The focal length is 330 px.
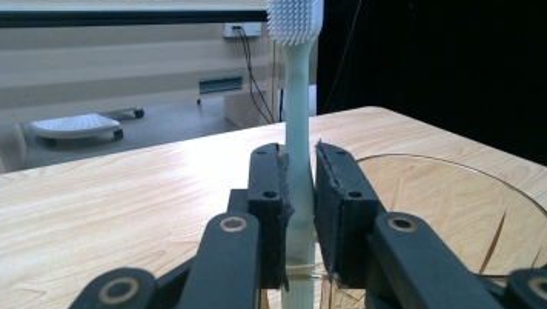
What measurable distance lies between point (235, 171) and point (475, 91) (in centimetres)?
112.1

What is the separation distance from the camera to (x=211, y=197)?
303 millimetres

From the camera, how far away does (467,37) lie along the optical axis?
3.769 ft

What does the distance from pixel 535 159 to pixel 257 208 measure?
125.7 cm

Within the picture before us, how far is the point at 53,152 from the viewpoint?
1705mm

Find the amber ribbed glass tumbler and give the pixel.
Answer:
[460,223]

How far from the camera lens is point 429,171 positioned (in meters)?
0.159

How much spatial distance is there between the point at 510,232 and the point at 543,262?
39 mm

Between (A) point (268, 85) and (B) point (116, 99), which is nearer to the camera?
(B) point (116, 99)

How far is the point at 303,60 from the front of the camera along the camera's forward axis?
92 millimetres

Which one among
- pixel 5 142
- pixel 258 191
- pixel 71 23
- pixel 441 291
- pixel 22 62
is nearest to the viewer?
pixel 441 291

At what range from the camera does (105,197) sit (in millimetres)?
296

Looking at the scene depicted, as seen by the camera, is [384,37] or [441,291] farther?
[384,37]

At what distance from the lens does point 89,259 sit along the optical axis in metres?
0.228

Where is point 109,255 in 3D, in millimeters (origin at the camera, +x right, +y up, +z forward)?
(-116, -72, 231)

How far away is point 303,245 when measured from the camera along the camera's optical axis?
0.098m

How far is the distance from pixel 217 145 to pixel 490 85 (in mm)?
1077

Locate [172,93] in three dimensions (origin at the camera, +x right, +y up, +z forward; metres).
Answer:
(-0.444, 0.270, 1.455)
